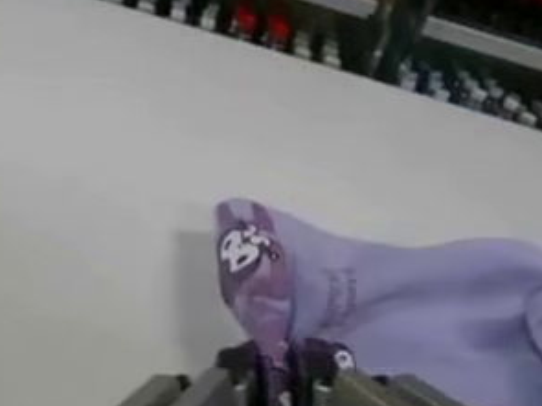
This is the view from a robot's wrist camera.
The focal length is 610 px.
Quick one: depth of the point at 326,298? Tell me briefly. -> Around 28.4 cm.
Need depth of the point at 511,144 from the camera. Tell me briefly. -> The camera is 54.0 cm from the point at 511,144.
From this vantage point, how far off is the point at 221,74? Tell me briefly. -> Estimated at 47.8 cm.
Estimate the distance that separates the point at 399,329 and the point at 221,74. Tell me briefly. -> About 27.0 cm, straight-line.
Under 20 cm from the camera, the point at 100,136? -> no
